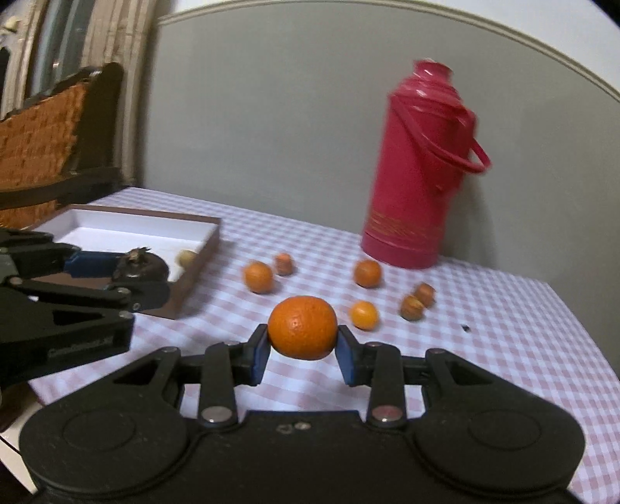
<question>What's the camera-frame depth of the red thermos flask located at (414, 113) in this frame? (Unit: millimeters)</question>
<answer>384mm.</answer>
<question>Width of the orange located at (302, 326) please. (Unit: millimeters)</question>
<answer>33mm.</answer>
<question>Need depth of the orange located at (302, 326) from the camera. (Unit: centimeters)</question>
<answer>13.1cm.</answer>
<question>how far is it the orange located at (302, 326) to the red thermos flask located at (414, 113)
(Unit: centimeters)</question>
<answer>40.4cm.</answer>
